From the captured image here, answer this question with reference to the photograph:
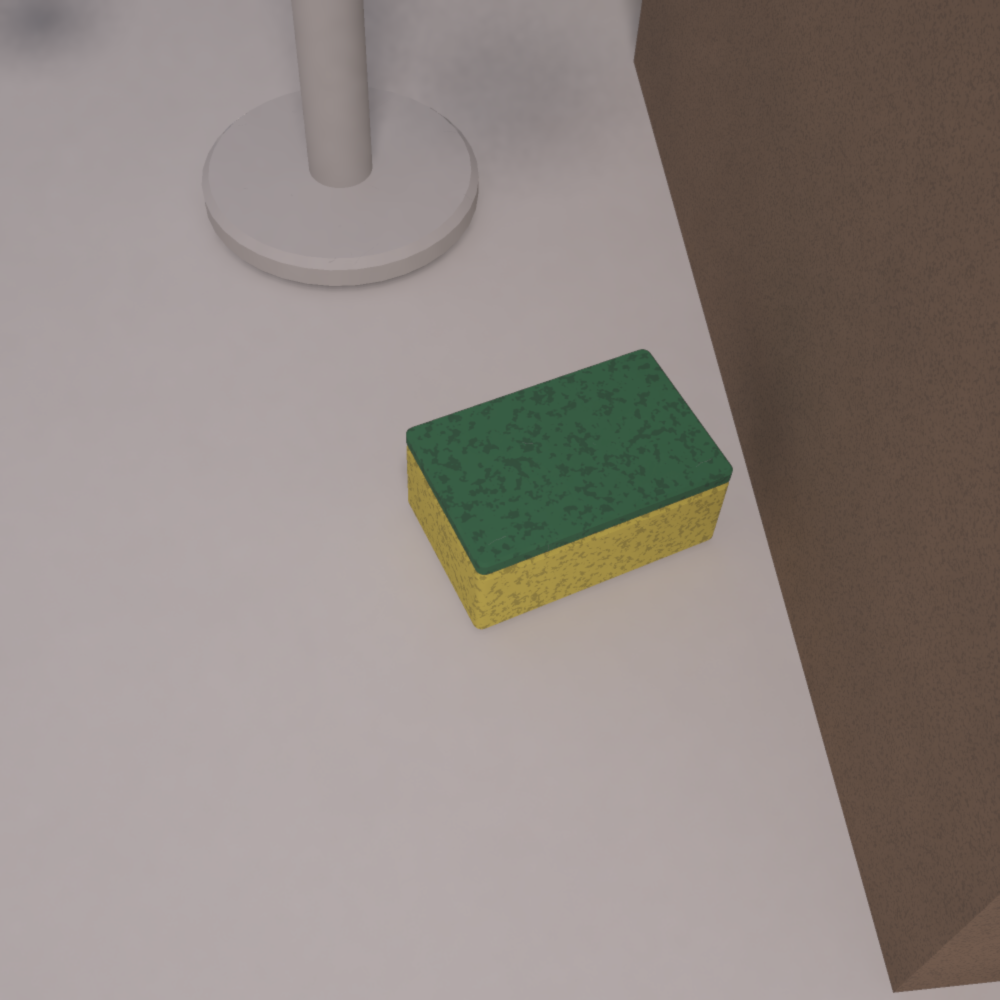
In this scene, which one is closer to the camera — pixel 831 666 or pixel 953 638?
pixel 953 638

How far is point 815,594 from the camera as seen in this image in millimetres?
372

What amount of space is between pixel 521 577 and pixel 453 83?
0.883 feet

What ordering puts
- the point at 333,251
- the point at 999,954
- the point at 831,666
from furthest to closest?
the point at 333,251 > the point at 831,666 > the point at 999,954

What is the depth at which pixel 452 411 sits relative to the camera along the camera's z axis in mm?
442

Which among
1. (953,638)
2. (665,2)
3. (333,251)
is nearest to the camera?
(953,638)

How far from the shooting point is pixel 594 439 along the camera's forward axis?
15.29 inches

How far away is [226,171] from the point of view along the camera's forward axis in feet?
1.606

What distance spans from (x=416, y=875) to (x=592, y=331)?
0.695 feet

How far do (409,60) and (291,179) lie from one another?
10.6cm

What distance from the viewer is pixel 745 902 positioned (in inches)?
13.59

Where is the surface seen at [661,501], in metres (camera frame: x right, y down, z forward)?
(0.048, 0.000, 0.377)

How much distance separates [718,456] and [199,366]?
0.615 feet

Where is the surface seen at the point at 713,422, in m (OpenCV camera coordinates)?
(0.075, -0.027, 0.444)

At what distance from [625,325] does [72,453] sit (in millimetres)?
201

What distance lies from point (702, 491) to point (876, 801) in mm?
103

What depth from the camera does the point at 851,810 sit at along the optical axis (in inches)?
13.94

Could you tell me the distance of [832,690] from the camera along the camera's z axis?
14.29 inches

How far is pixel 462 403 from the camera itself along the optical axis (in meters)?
0.444

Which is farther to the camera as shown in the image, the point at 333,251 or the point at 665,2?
the point at 665,2

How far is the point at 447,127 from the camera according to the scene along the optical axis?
51.0cm

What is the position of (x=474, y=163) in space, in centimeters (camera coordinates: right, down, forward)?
(-1.0, -13.3, 50.0)

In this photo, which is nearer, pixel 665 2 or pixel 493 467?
pixel 493 467
